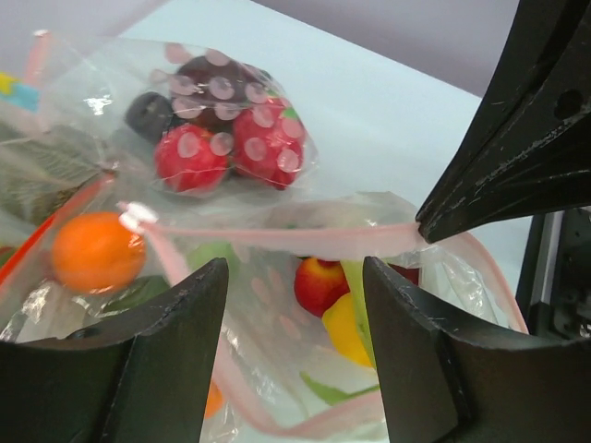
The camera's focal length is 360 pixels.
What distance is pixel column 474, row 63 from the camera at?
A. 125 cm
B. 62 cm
B
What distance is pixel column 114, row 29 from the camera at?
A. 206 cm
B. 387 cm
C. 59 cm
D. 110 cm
C
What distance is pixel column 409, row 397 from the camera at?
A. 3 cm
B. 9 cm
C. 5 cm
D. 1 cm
B
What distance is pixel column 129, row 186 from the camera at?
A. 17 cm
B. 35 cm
B
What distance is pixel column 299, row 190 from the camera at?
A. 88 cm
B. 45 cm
B
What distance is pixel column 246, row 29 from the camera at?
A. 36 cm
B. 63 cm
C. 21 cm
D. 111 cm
B
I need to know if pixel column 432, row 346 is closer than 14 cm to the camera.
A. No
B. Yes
B
